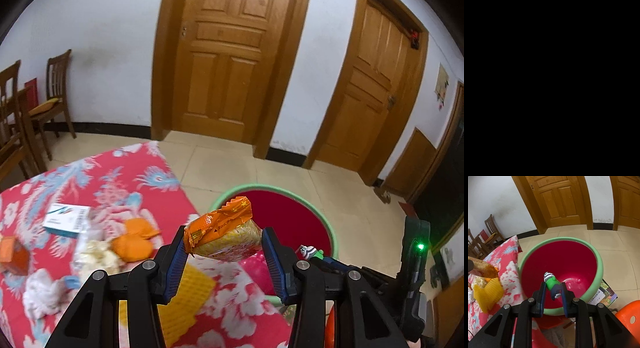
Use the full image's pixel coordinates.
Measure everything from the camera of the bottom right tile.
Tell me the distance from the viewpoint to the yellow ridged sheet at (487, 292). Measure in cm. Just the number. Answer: 15.3
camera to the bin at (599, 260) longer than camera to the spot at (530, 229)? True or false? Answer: False
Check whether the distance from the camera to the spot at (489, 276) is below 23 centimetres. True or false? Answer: True
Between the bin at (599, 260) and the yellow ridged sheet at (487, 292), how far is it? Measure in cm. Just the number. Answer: 28.9
